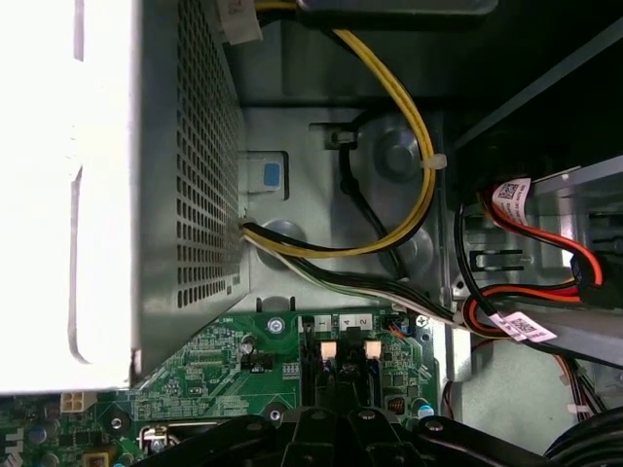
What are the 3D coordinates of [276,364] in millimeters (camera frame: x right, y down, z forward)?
(-16, 61, 188)

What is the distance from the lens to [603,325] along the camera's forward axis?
111 mm

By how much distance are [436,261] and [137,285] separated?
18.0cm

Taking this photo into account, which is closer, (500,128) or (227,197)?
(227,197)

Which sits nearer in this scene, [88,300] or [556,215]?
[88,300]

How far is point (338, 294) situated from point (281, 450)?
10.6cm

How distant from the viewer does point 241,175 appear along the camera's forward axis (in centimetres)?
17.8

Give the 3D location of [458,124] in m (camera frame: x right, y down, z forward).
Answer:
(0.080, -0.062, 0.206)

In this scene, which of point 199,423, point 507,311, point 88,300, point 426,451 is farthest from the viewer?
point 199,423

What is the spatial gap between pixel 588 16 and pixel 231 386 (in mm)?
202

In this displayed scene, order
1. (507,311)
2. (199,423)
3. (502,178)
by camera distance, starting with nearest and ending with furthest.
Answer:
1. (507,311)
2. (502,178)
3. (199,423)

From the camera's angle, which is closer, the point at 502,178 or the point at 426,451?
the point at 426,451

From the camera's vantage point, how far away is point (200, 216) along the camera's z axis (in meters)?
0.088

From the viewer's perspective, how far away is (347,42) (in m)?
0.122

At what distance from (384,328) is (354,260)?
0.124 feet

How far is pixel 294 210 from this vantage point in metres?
0.204

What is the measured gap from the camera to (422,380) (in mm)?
192

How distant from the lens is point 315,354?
0.614ft

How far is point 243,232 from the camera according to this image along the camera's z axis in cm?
17.8

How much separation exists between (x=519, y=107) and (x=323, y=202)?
0.099 m

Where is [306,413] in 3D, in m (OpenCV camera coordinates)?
(-0.001, 0.051, 0.112)

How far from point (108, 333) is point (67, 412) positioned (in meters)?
0.161

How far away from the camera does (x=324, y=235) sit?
0.670 ft
